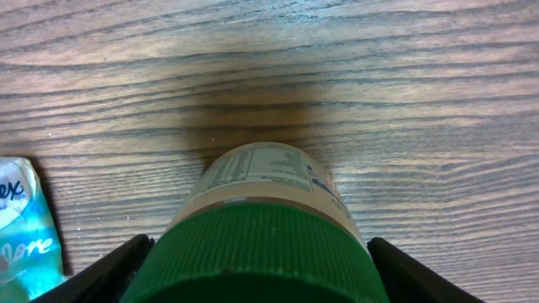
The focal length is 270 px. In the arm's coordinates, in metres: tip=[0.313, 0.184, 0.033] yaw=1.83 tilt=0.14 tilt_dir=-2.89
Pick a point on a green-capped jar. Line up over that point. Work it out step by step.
Green-capped jar: pixel (263, 180)
Going straight down, the gripper lands at: (267, 198)
Gap right in the image: about -0.001 m
Gap up in the image: about 0.028 m
Image right, in the arm's axes = (cos(yaw), sin(yaw)) = (cos(1.83), sin(1.83)) = (-0.256, 0.967)
Image up, in the arm's axes = (-sin(yaw), cos(yaw)) = (-0.967, -0.256)
Move = gap right * image right + gap up * image up = -0.001 * (-0.256, 0.967) + 0.028 * (-0.967, -0.256) = (-0.027, -0.008) m
Target = tip + move = (0.313, 0.184) + (-0.027, -0.008) = (0.286, 0.176) m
Length of the move = sqrt((-0.027)^2 + (-0.008)^2) = 0.028 m
Lined up before moving (within 0.02 m)? 0.028 >= 0.02, so no
